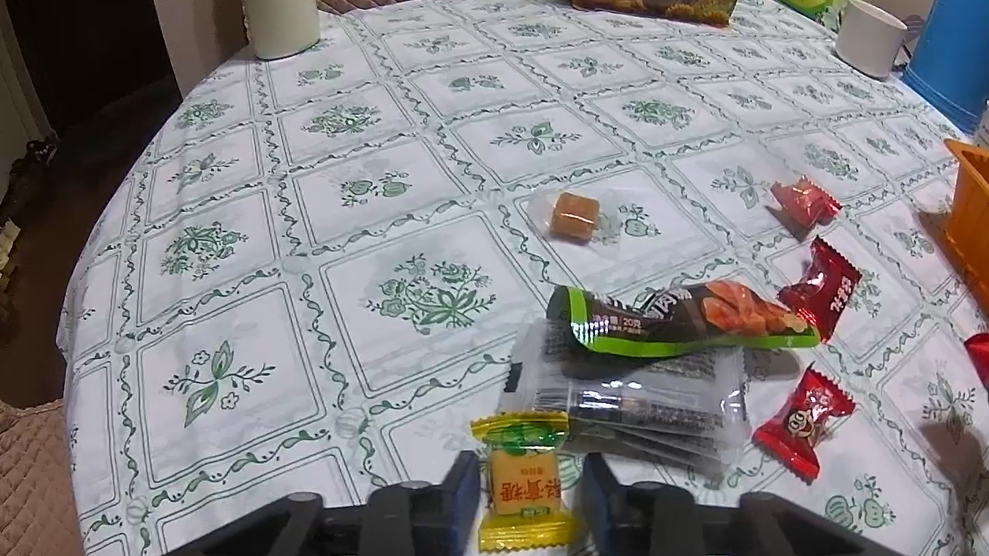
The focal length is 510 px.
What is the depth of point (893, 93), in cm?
44.1
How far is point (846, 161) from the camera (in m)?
0.321
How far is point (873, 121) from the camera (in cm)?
37.9
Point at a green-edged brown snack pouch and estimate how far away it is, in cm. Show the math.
Position in the image: (677, 321)
Edges: (682, 286), (684, 353)
Size in pixels = sqrt((684 - 682)^2 + (353 - 286)^2) = 67 px
Actual size: about 2.5 cm
Depth = focal length * actual size / size in pixels = 510 * 2.5 / 67 = 19.0 cm
